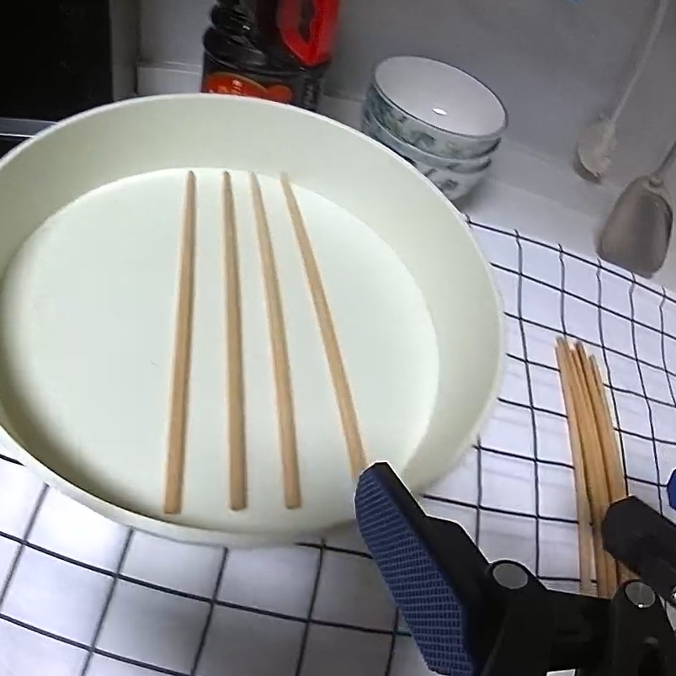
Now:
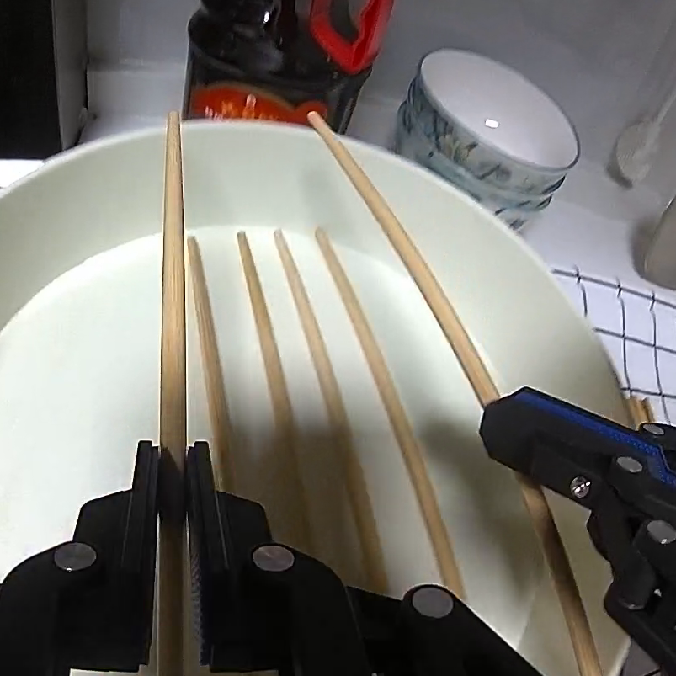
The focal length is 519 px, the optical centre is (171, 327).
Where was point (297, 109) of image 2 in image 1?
[269, 89]
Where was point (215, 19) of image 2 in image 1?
[218, 31]
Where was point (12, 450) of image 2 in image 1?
[52, 276]
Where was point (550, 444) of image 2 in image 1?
moved
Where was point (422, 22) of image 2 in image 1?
[389, 36]
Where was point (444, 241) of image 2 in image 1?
[369, 180]
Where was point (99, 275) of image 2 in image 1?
[126, 188]
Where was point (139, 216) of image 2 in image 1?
[156, 154]
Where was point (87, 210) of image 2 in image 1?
[122, 144]
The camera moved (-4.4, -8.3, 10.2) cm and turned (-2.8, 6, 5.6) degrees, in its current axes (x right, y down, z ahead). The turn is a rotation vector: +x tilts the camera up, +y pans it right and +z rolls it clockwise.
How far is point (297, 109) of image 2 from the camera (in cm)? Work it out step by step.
Same point in image 1: (269, 89)
Lens distortion: too large to triangulate
Estimated depth ≈ 23.0 cm
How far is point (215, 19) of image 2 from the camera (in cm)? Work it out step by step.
Same point in image 1: (218, 31)
Lens distortion: too large to triangulate
Estimated depth ≈ 21.9 cm
